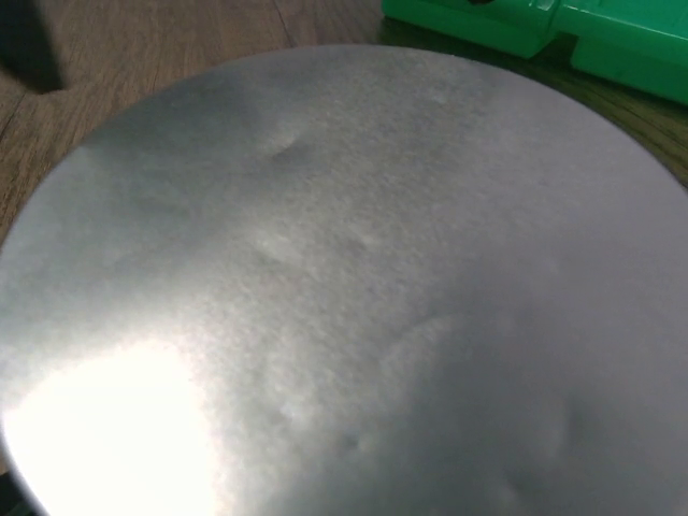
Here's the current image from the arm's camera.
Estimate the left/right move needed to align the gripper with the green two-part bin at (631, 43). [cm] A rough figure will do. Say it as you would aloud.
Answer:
Right: twelve centimetres.
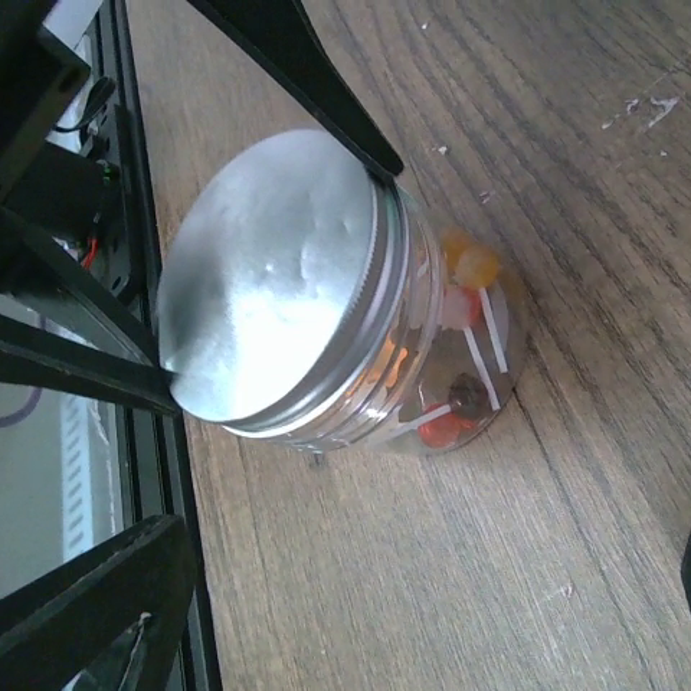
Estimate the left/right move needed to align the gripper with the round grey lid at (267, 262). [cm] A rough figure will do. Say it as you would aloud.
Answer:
Left: four centimetres.
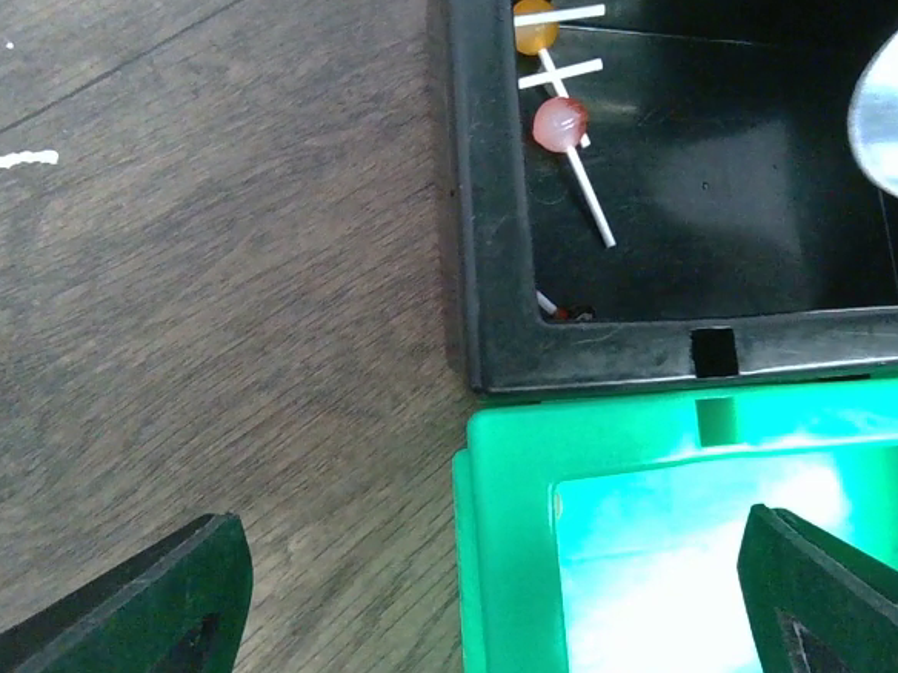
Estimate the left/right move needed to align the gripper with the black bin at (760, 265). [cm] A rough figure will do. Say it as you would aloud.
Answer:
Right: eight centimetres.
